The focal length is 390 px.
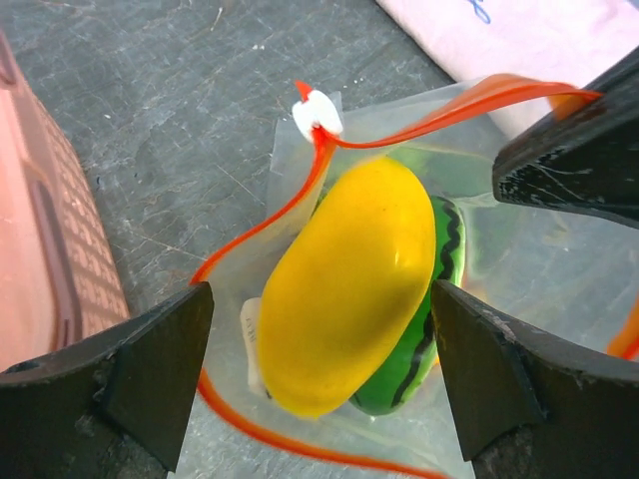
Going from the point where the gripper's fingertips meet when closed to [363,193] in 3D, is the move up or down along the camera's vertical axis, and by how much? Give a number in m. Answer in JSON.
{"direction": "up", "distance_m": 0.037}

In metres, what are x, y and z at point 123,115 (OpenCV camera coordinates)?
(-0.190, -0.116, 0.363)

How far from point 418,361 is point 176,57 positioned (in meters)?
0.38

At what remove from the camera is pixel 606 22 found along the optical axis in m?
0.47

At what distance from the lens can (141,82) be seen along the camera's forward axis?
37.5 centimetres

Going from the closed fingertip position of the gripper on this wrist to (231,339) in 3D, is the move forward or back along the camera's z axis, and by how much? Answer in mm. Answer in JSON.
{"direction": "forward", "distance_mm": 167}

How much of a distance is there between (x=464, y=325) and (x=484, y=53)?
384 mm

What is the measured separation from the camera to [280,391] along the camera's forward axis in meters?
0.17

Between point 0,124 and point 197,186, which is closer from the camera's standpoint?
point 0,124

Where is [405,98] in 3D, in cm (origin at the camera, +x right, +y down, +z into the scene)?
(8.5, -14.9, 41.1)

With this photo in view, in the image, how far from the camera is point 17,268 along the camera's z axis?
0.15 m

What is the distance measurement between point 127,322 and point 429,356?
0.388 feet

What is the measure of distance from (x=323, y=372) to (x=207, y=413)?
0.611ft

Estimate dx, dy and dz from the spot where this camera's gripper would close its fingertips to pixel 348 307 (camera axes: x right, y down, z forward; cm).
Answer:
(1.1, 0.7, 0.1)

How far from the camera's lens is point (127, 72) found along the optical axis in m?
0.38

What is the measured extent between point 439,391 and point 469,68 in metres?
0.32

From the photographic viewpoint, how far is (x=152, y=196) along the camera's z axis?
343 mm

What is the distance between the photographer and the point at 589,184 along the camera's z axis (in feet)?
0.33

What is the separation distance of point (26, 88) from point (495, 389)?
255 millimetres

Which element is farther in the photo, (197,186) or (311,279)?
(197,186)

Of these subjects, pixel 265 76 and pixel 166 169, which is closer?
pixel 166 169

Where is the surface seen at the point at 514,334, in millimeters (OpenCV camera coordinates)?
(44, 23, 91)

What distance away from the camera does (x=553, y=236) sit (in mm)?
386

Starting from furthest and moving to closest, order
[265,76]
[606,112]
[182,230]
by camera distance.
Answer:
[265,76]
[182,230]
[606,112]

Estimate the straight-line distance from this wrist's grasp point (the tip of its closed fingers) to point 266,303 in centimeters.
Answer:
3.4

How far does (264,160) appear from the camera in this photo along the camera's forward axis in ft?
1.21

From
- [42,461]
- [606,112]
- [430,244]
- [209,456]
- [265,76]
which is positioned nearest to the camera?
[42,461]
